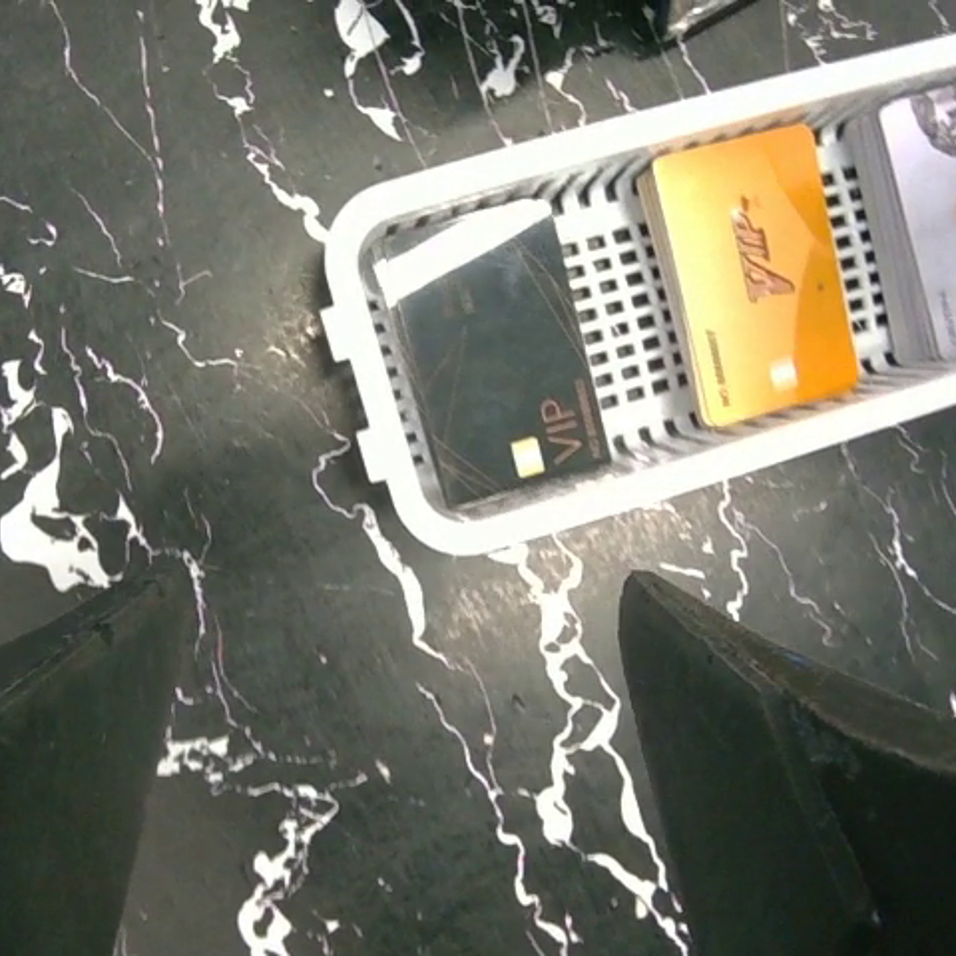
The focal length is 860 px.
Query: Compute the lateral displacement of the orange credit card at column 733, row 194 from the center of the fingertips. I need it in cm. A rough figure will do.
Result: 10 cm right.
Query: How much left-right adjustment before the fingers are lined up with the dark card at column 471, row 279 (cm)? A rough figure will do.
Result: 2 cm right.
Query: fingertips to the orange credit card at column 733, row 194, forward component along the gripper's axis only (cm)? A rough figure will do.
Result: 16 cm.
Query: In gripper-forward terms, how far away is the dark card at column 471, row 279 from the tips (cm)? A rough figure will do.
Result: 13 cm.
